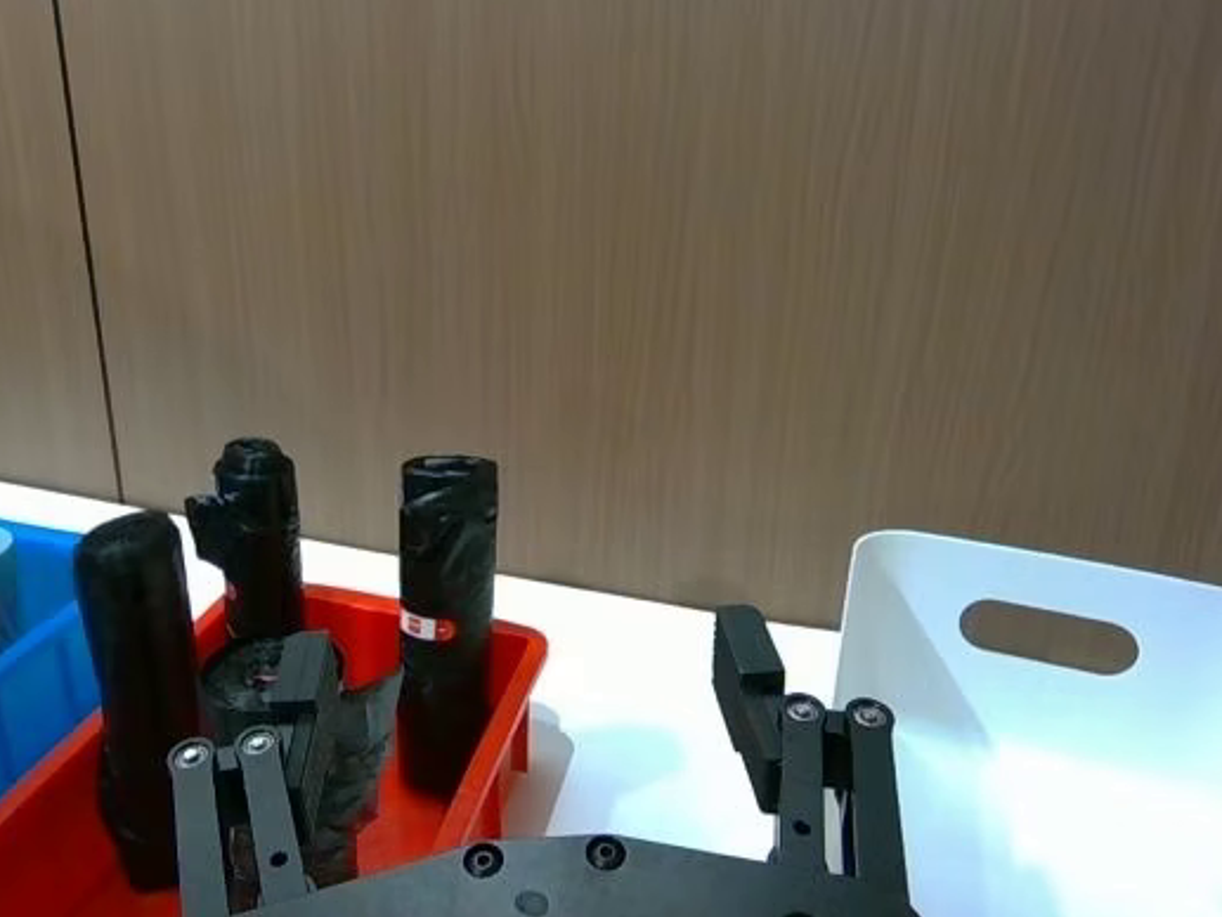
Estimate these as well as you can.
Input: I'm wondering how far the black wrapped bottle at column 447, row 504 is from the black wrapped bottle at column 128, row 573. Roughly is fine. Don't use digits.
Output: Five inches
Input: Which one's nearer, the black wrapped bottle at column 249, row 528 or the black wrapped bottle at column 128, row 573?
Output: The black wrapped bottle at column 128, row 573
